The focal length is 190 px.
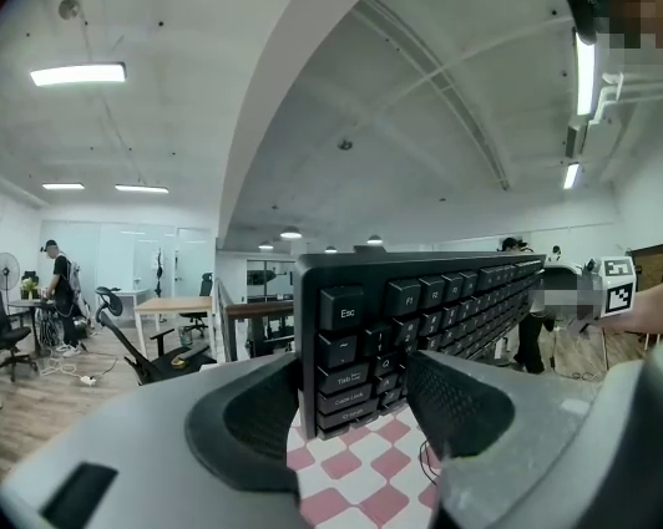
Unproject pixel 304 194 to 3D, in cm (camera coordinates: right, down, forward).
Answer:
(-72.0, -181.5, 477.7)

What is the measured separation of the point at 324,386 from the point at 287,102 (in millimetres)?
3219

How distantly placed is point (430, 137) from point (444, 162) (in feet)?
3.016

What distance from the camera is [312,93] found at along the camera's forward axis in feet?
6.759

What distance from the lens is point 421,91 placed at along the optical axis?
1.824 meters

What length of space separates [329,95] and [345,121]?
1.799 feet

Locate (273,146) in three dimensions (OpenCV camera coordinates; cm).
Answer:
(-108.4, -211.5, 304.7)

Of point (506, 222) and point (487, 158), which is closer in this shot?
point (487, 158)

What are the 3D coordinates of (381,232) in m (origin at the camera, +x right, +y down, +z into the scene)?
(1.881, -1.221, 6.862)

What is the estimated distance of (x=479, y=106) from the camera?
67.75 inches

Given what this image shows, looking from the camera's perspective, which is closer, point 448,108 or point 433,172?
point 448,108

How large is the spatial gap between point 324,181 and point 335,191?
51.3 cm

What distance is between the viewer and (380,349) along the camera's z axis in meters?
0.092

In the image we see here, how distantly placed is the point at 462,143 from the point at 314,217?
4.606m

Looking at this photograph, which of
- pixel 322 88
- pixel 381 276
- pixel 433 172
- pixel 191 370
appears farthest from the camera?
pixel 433 172

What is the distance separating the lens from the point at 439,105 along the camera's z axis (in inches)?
78.62

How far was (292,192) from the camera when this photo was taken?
4630 mm

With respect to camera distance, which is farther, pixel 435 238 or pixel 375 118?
pixel 435 238

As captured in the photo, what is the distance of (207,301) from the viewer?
2696mm

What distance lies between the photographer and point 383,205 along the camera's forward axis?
5434mm

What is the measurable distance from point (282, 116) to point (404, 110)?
1852 mm

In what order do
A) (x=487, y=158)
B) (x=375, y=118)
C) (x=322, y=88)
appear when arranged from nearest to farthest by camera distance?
(x=322, y=88), (x=375, y=118), (x=487, y=158)

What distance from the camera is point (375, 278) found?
8.7cm
